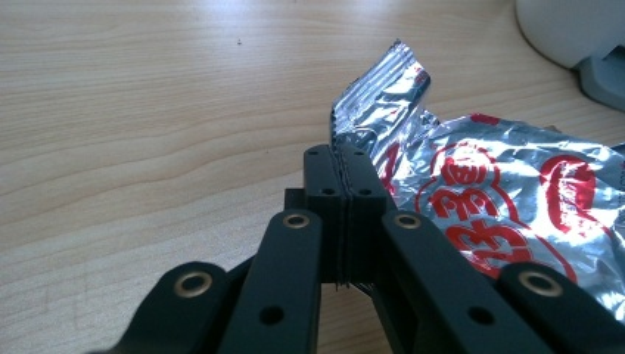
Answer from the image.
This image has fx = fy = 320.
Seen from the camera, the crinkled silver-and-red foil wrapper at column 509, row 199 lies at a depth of 15 centimetres.
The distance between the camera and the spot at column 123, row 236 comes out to 13 centimetres.
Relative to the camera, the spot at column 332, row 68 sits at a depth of 22 centimetres.
